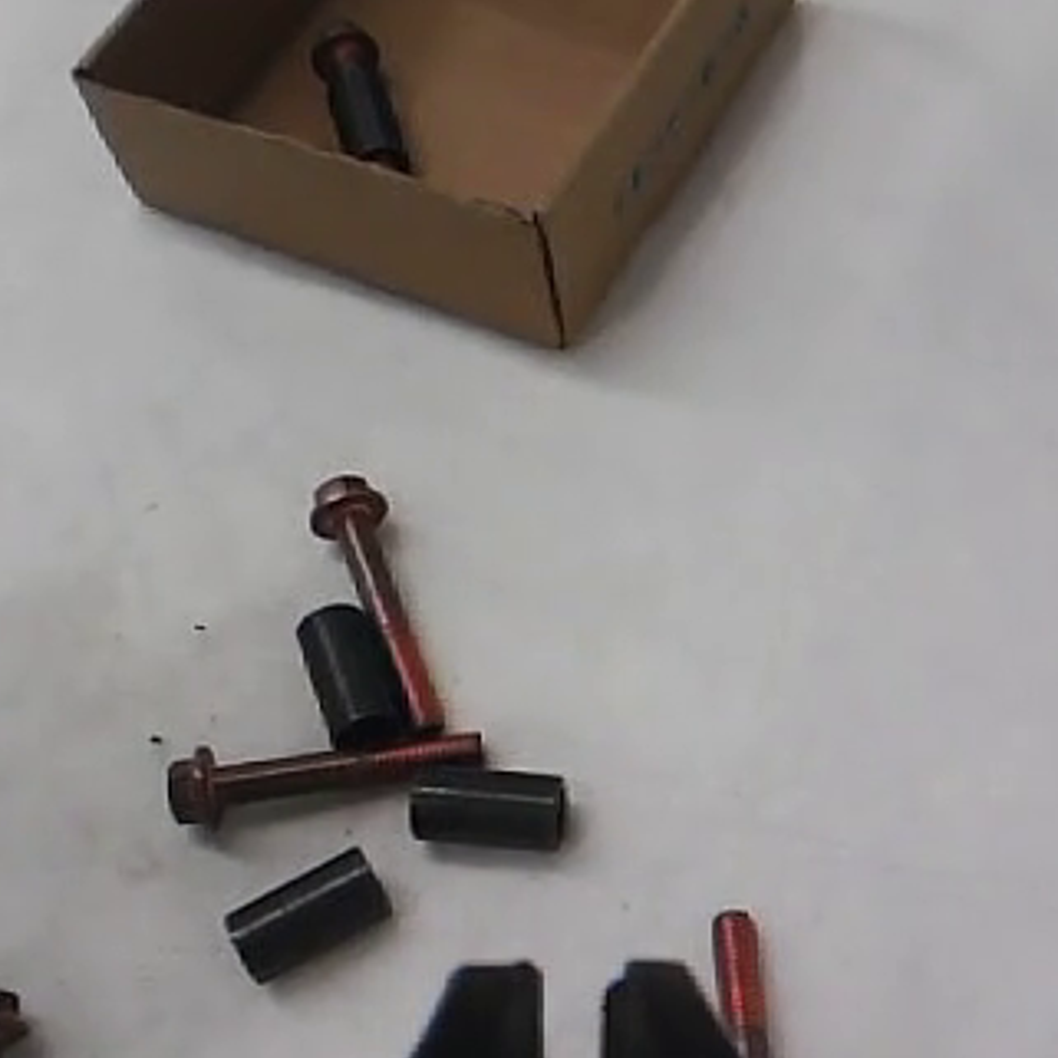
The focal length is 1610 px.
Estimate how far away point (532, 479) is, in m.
0.434
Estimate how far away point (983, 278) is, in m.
0.446
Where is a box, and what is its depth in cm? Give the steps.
Location: (565, 64)
Edge pixels: (103, 138), (706, 138)
Span in the image = 706 - 103 = 603 px
Real span ~ 17.6 cm
Distance = focal length * real span / span in the image = 1610 * 17.6 / 603 = 47.0 cm
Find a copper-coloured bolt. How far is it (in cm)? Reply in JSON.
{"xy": [739, 970], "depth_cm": 35.6}
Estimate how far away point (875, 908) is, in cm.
36.6
